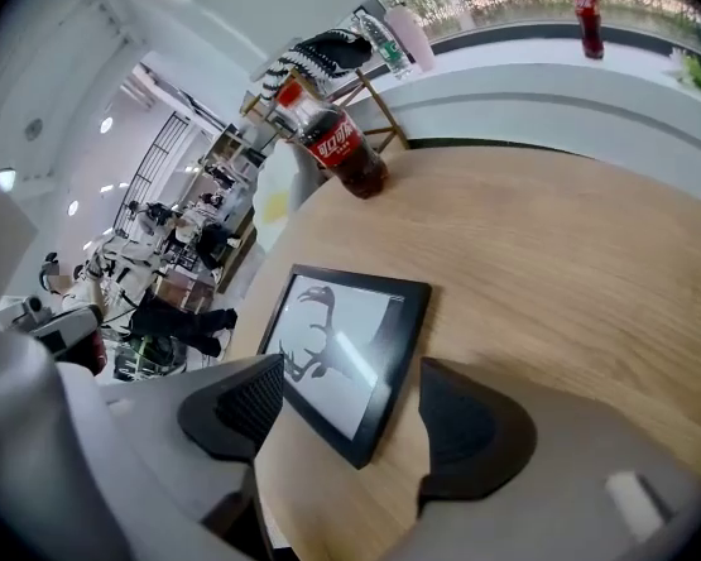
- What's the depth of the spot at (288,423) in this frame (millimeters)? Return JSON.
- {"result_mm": 177}
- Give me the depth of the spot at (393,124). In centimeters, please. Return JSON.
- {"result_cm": 74.3}
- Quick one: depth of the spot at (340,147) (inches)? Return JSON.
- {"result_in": 7.0}
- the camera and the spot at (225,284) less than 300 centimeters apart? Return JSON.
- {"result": true}
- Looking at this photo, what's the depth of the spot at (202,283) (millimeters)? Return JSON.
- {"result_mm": 2357}
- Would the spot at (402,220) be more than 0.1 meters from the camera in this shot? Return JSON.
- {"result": true}
